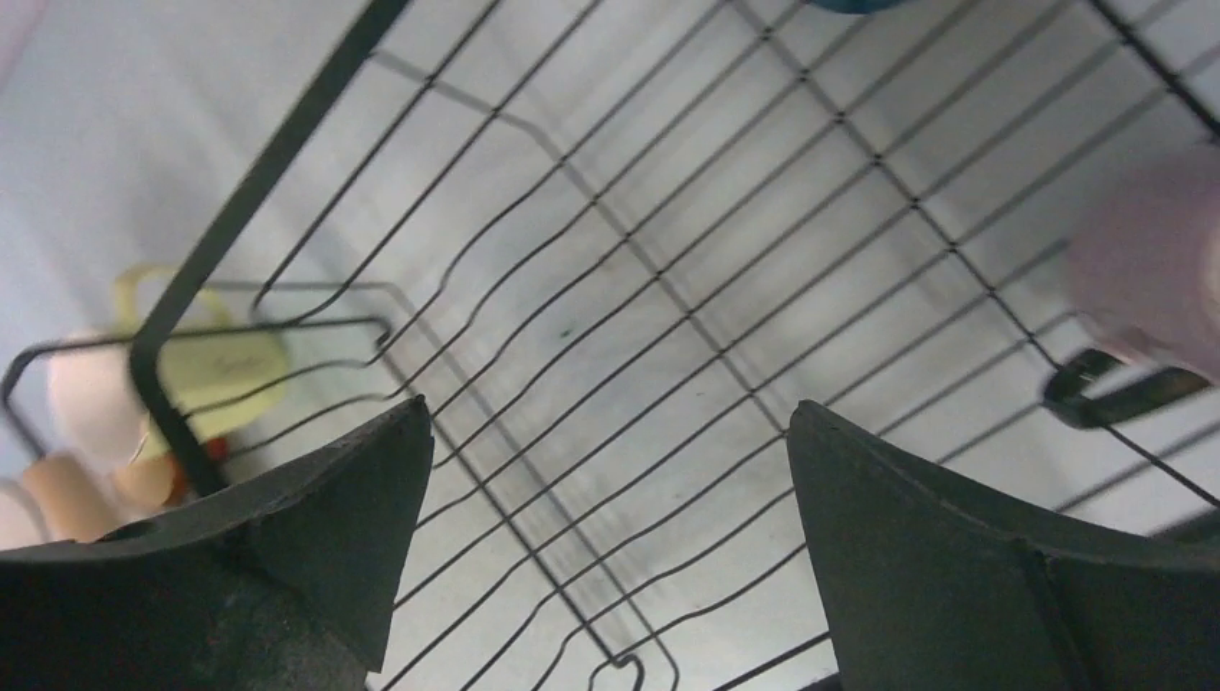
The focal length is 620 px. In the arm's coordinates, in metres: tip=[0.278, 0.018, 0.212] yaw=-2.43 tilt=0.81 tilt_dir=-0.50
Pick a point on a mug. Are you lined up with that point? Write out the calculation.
Mug: pixel (1145, 244)
Where the gripper would land if lowered straight down: (738, 328)
Error right in the picture ≈ 0.145 m
Error up in the picture ≈ 0.043 m
Picture right, in the arm's axes = (cos(yaw), sin(yaw)) = (cos(-2.43), sin(-2.43)) = (-0.757, -0.653)
Picture up, in the arm's axes = (-sin(yaw), cos(yaw)) = (0.653, -0.757)
Move = error right · picture right + error up · picture up = 0.145 · (-0.757, -0.653) + 0.043 · (0.653, -0.757) = (-0.082, -0.127) m
New position = tip + move = (0.278, 0.018) + (-0.082, -0.127) = (0.196, -0.109) m
Length of the move = √((-0.082)² + (-0.127)²) = 0.151 m
Lined up (within 0.02 m)? 0.151 ≥ 0.02, so no
